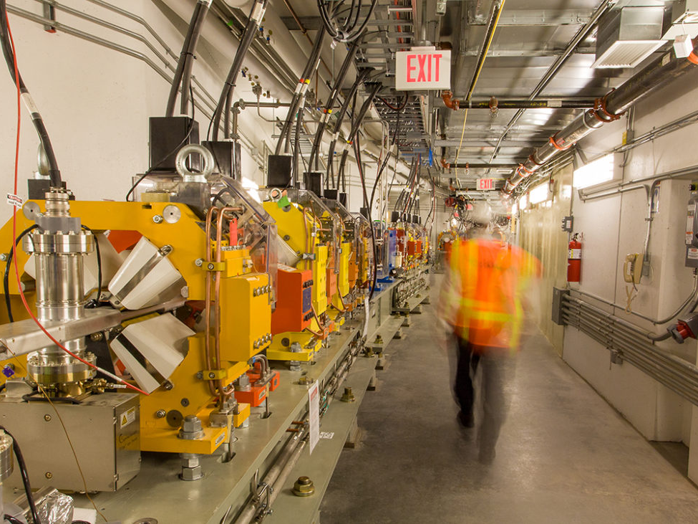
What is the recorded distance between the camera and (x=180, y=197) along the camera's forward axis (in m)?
1.26

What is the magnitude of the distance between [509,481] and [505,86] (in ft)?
11.3

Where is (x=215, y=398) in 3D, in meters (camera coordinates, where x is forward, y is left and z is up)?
(1.27, 0.38, -0.39)

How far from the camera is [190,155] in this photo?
134 centimetres

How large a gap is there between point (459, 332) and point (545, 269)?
466cm

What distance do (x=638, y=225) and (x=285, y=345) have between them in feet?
10.7

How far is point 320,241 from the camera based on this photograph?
8.00ft

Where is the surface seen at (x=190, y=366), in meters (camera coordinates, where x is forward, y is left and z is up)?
(1.24, 0.44, -0.29)

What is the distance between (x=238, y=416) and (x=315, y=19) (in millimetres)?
2736

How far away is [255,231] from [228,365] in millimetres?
506

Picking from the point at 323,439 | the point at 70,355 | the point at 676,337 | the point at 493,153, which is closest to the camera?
the point at 70,355

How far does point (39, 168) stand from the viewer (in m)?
1.55

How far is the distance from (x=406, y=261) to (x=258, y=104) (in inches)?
162

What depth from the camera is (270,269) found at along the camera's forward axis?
1588 mm

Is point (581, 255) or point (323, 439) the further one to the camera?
point (581, 255)

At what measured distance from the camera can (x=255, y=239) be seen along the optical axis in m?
1.59

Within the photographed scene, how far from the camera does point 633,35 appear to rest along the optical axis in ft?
8.45

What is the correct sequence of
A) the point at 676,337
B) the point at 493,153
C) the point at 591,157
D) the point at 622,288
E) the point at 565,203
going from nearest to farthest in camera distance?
the point at 676,337 < the point at 622,288 < the point at 591,157 < the point at 565,203 < the point at 493,153

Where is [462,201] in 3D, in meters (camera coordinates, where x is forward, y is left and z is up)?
(11.30, -2.87, 1.52)

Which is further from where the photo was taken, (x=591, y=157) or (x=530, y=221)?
(x=530, y=221)

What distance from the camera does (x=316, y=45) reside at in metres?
2.47

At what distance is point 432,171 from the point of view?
9888 millimetres

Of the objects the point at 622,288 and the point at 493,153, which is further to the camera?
the point at 493,153
